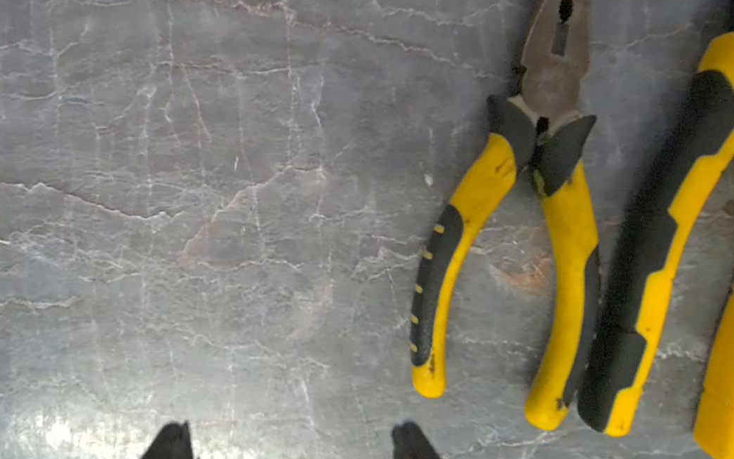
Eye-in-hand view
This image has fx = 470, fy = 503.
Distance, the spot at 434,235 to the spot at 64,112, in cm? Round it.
14cm
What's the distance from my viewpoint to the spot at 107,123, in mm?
162mm
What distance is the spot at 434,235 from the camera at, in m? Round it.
0.17m
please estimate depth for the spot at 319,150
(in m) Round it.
0.17m
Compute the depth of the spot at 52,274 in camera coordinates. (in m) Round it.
0.17m
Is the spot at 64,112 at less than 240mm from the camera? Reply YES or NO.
YES
